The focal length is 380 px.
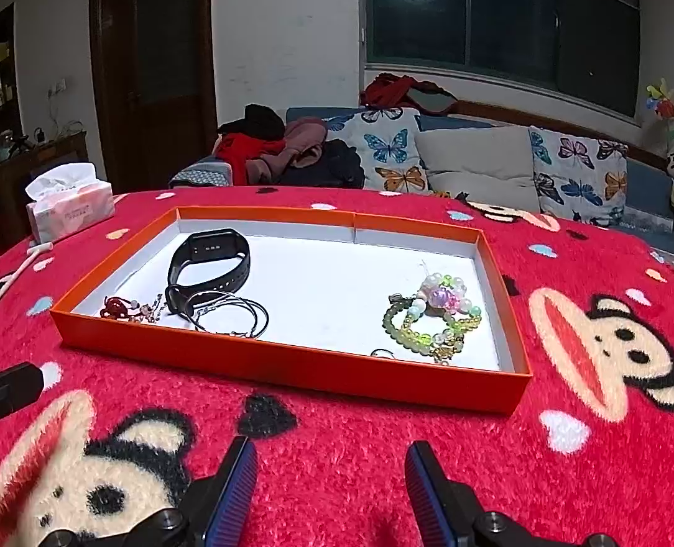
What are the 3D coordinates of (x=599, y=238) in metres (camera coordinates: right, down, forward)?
(0.349, -0.064, 0.427)

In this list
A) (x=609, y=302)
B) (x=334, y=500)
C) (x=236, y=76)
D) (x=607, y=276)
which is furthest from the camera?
(x=236, y=76)

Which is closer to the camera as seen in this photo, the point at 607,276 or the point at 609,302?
the point at 609,302

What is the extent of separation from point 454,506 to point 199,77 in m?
2.521

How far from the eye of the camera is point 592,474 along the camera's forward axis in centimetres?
14.1

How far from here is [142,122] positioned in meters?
2.177

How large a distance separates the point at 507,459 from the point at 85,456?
212 mm

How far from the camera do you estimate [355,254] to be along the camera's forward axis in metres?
0.332

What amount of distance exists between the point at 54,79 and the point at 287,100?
5.676ft

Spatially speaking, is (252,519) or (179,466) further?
(179,466)

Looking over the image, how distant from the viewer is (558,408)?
18.4 cm

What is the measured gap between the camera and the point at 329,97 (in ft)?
6.321

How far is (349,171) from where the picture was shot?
1.477 m

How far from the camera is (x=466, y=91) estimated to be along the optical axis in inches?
86.05

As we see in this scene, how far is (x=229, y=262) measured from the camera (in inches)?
12.53

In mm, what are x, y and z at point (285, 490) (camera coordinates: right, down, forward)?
(-22, 90, 141)

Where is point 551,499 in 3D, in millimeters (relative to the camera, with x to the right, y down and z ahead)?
(101, 99, 133)

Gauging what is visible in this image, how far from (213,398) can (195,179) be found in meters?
1.269

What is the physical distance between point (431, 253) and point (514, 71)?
2686mm

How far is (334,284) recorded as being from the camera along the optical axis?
289 millimetres

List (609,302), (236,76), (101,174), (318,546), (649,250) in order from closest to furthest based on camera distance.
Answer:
(318,546), (609,302), (649,250), (236,76), (101,174)

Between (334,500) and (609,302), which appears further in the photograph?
(609,302)

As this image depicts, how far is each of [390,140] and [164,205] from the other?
139.7cm
